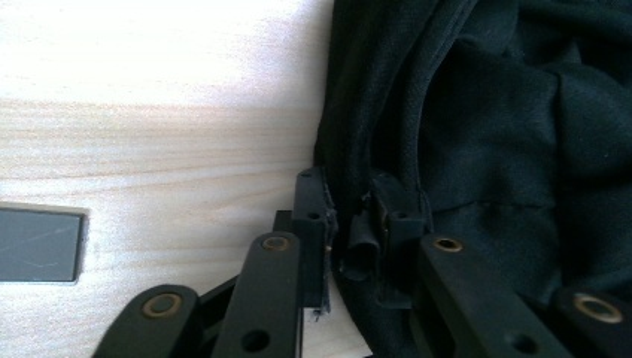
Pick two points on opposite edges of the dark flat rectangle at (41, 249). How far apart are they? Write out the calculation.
Actual size ≈ 2.1 cm
Opposite edges: (41, 212), (41, 281)
Size in the image = 281 - 212 = 69 px
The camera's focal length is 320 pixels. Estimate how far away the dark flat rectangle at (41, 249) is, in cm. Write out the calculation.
Distance from the camera = focal length · actual size / size in the image = 320 · 2.1 / 69 = 9.7 cm
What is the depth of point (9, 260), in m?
0.094
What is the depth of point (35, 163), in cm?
9.3
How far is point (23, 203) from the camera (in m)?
0.093
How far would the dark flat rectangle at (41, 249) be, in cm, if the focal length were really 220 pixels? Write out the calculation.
Distance from the camera = focal length · actual size / size in the image = 220 · 2.1 / 69 = 6.7 cm
